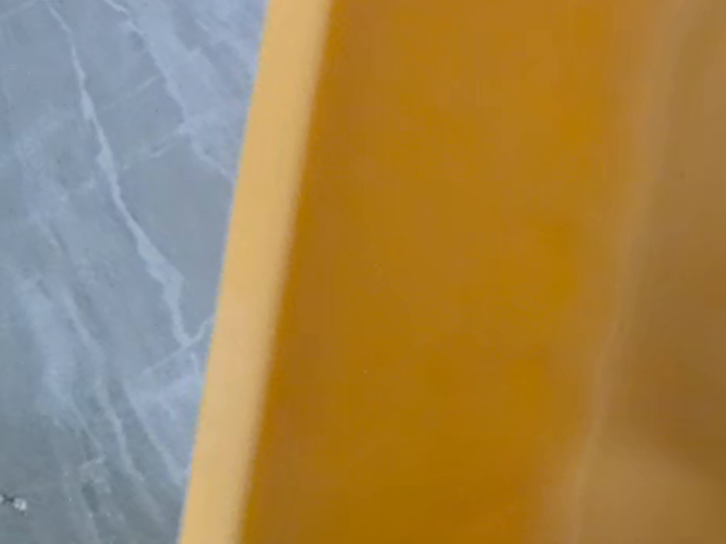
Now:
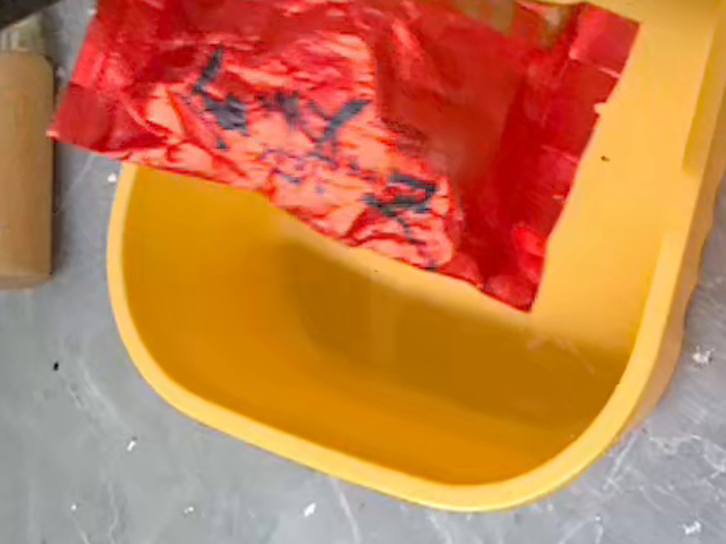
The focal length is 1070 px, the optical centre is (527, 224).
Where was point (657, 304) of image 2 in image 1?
out of view
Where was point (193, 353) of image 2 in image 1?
out of view
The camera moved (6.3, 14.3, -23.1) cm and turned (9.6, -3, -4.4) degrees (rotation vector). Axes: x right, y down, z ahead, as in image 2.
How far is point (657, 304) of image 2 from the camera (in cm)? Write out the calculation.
Match in image 1: out of view, so can't triangulate
Estimated depth ≈ 24.2 cm
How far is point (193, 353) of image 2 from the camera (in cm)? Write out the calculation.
Match in image 1: out of view, so can't triangulate
Estimated depth ≈ 30.4 cm
